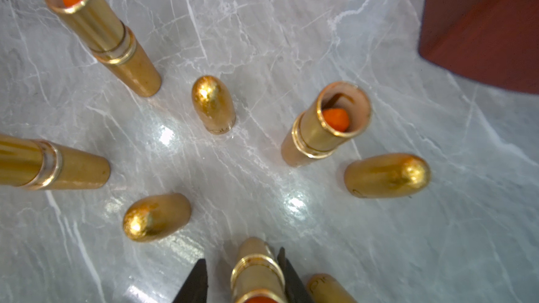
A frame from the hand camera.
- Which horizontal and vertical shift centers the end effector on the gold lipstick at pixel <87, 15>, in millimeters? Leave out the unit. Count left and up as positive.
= (56, 95)
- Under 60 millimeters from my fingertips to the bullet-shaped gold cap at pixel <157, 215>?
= yes
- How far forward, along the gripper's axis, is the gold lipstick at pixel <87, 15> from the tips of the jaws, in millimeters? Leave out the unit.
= 23
